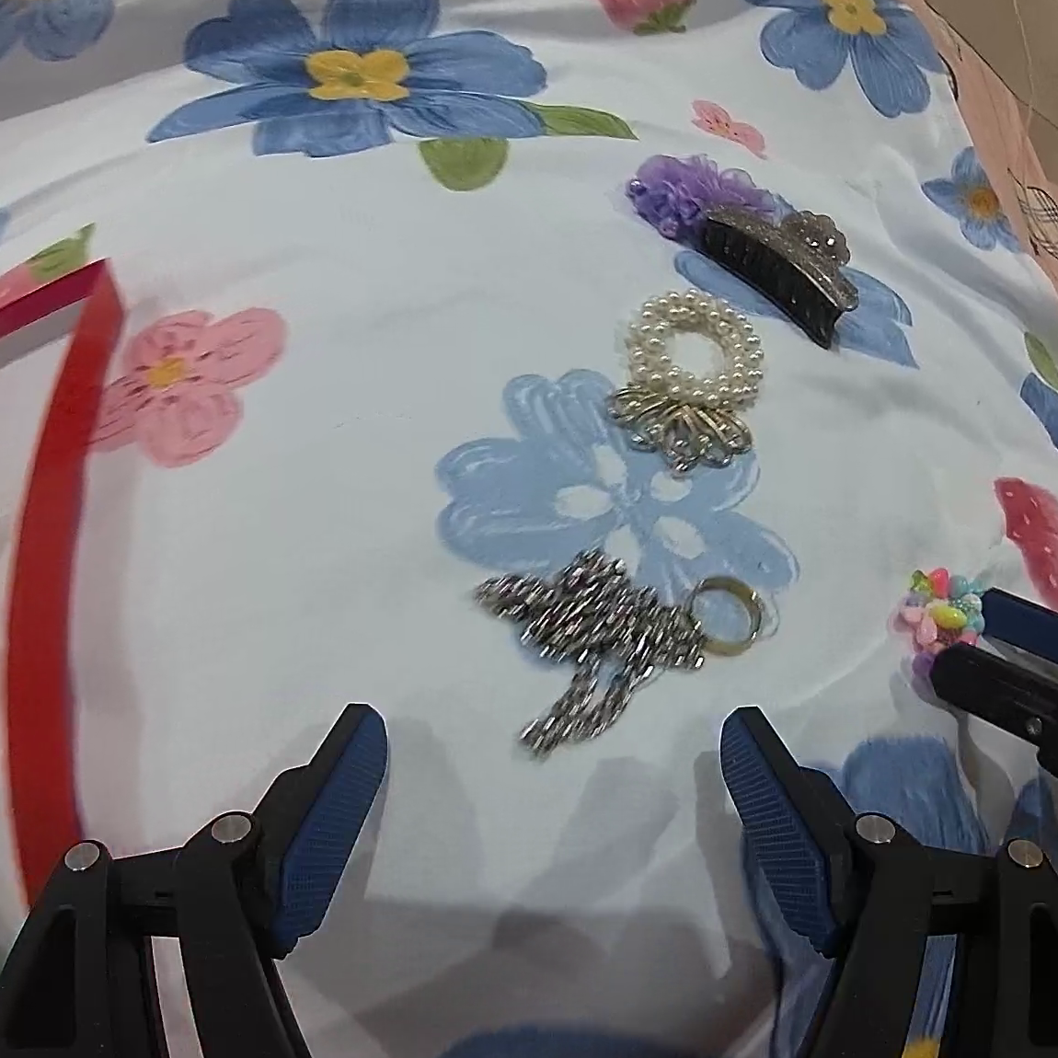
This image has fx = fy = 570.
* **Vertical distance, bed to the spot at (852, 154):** 31 millimeters
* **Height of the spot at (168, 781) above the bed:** 0 millimeters
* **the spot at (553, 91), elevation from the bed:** 19 millimeters
